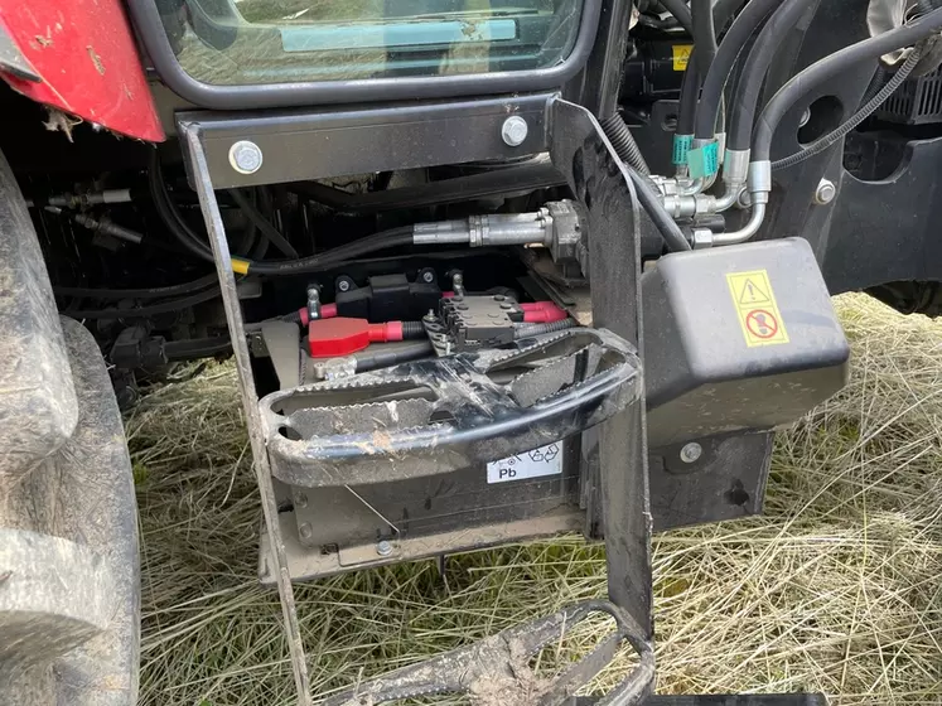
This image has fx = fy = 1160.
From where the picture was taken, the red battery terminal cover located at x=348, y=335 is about 1.4 m away.
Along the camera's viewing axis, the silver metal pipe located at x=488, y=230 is 1.4 m out.
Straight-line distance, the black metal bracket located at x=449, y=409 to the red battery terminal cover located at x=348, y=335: 0.3 m.
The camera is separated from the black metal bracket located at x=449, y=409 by 1.1 m.
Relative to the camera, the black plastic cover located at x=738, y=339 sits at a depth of 1.2 m.
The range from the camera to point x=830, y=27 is 1.5 m.
